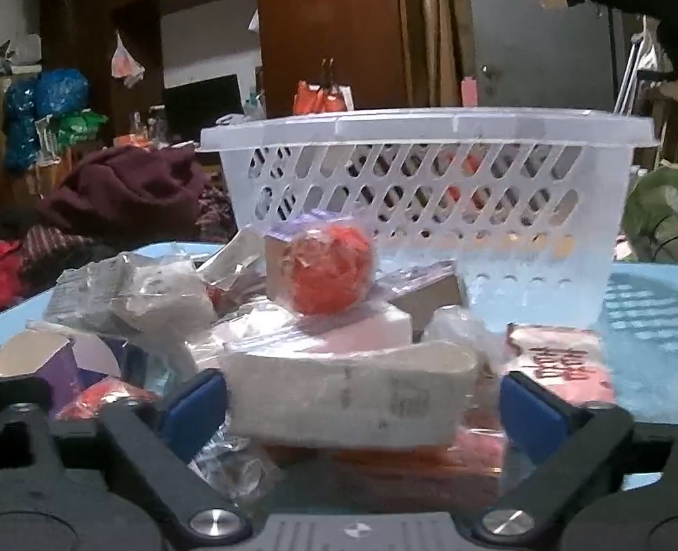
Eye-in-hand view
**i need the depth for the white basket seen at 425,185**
26.7 centimetres

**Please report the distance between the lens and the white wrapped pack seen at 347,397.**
15.5 centimetres

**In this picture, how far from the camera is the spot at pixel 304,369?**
15.7 centimetres

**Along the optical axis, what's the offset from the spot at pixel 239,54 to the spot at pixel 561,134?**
-281.1 centimetres

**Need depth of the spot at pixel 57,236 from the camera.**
102.8 centimetres

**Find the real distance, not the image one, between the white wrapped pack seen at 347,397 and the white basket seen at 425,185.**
14.9 centimetres

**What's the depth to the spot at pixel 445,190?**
26.4 centimetres

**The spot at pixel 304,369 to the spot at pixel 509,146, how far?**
16.2 centimetres

